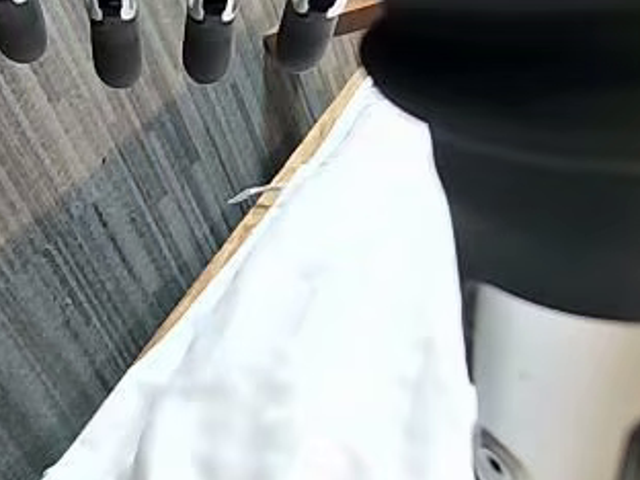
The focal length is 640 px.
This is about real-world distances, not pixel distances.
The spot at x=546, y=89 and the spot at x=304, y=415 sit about 0.306 meters from each other.
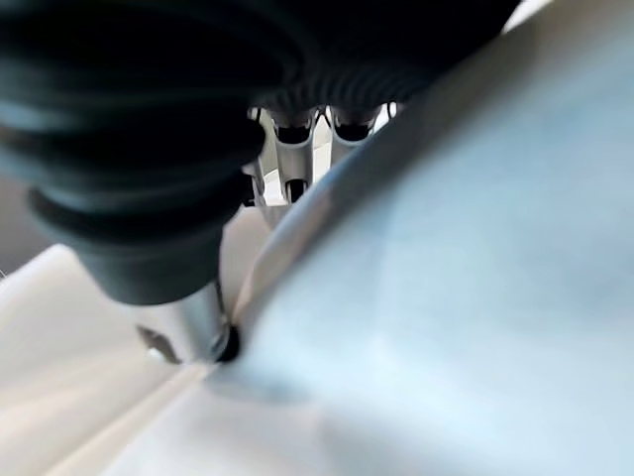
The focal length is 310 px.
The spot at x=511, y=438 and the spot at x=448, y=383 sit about 0.014 meters from each other.
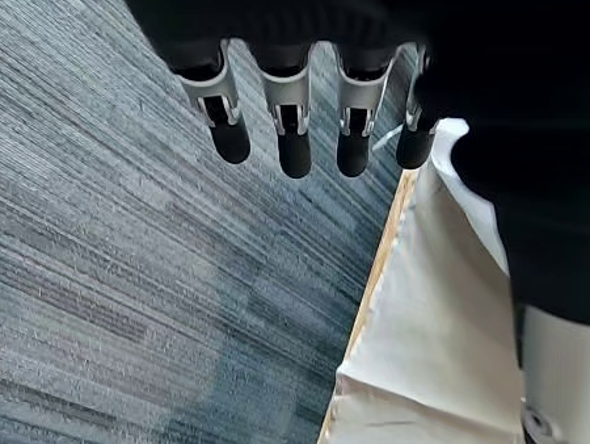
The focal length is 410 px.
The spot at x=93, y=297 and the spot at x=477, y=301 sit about 0.465 meters from each other.
